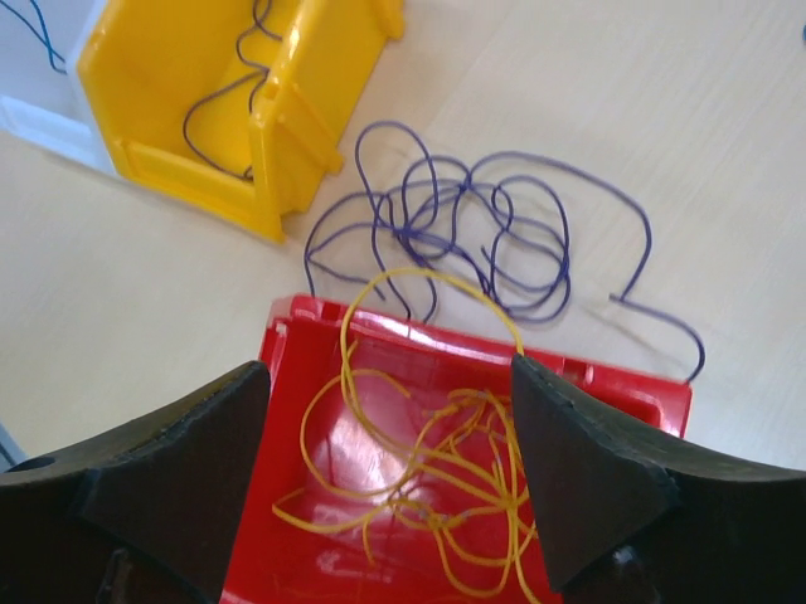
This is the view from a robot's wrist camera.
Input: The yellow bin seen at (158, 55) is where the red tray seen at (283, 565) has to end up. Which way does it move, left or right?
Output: left
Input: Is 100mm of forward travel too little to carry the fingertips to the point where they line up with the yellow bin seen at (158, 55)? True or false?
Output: true
